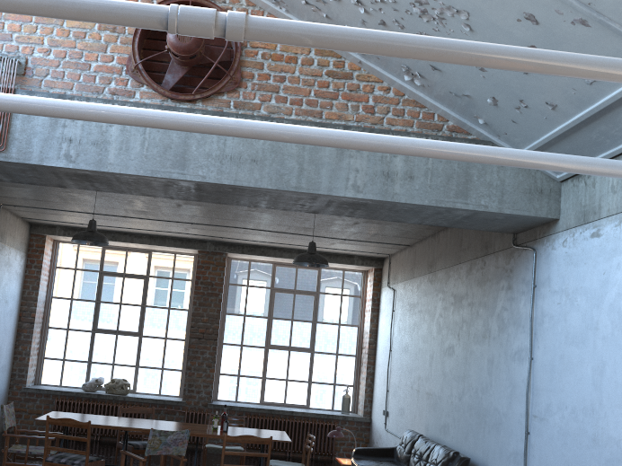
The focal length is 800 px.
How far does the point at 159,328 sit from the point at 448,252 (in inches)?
277

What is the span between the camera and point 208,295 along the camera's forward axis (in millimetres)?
15249

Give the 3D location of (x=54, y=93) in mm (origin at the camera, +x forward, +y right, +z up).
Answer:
(7064, -2304, 1251)

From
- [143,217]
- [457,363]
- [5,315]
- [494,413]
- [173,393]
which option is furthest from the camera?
[173,393]

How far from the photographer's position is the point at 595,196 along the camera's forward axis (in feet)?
22.2

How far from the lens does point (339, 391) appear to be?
16.1 metres

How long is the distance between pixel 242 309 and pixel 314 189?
9.18m

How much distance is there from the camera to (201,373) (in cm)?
1504

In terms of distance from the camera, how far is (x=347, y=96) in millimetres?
7474

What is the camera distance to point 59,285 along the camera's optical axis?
15.7 meters

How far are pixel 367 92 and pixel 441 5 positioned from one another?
1.77 metres

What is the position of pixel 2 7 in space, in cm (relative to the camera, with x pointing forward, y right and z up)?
(262, -103, 75)

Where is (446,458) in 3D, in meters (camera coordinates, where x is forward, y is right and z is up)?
(9.03, 1.51, -2.53)

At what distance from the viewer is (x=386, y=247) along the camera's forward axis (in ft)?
46.0

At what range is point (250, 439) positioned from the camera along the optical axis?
30.0 ft

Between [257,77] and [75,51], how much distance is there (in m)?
1.69

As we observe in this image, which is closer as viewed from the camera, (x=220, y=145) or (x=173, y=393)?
(x=220, y=145)

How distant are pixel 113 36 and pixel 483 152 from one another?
4.44m

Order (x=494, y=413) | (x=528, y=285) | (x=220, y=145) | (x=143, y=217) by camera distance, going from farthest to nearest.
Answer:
(x=143, y=217) → (x=494, y=413) → (x=528, y=285) → (x=220, y=145)

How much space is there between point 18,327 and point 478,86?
11058 millimetres

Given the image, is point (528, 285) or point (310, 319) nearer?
point (528, 285)
